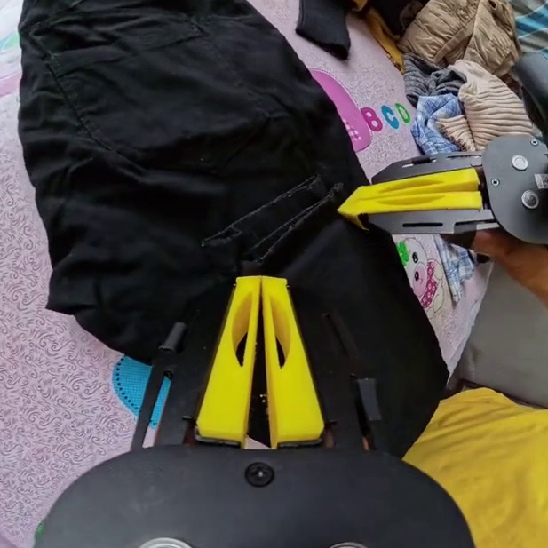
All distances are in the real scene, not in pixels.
What's the as-the-crow-flies distance from the spot at pixel (329, 409) to the spot at pixel (115, 312)? Reply in plain English.

Measured point to point, the spot at pixel (329, 409) and the spot at pixel (115, 312) are 10.9 cm apart.

What's the as-the-crow-flies distance from the spot at pixel (312, 168) to the spot at pixel (43, 311)? Reply in plain English.

Measured point to point, the spot at pixel (312, 168) and the spot at pixel (43, 311) are 21.3 cm apart.

What's the as-the-crow-flies distance from the spot at pixel (365, 123) to the spot at pixel (167, 362)? Reply in plain English.

Measured point to point, the spot at pixel (365, 123) and the spot at pixel (167, 362) are 31.2 cm apart.

What's the camera's distance to the spot at pixel (115, 312)? Reply in plain English.

The spot at pixel (115, 312) has a depth from the camera of 11.0 cm.

What is the depth value of the spot at pixel (312, 168)? Reply in plain English.

Along the camera's viewing axis, the spot at pixel (312, 168) is 18.9 cm out.

